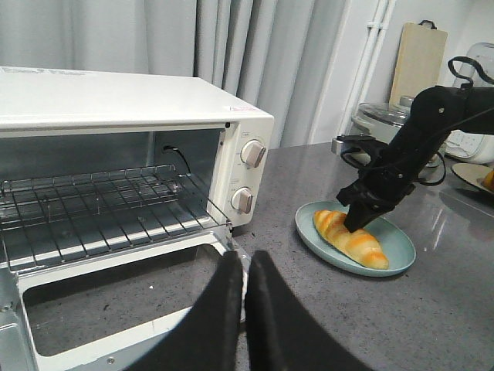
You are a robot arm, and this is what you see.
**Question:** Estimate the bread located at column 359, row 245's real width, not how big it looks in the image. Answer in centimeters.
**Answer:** ~5 cm

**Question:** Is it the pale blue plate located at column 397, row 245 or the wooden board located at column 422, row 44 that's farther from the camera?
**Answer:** The wooden board

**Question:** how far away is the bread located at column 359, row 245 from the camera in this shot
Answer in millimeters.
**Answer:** ~591 mm

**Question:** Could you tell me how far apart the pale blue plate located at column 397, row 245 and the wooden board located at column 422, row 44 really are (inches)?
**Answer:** ~31 in

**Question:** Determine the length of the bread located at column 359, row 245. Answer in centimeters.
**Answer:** ~15 cm

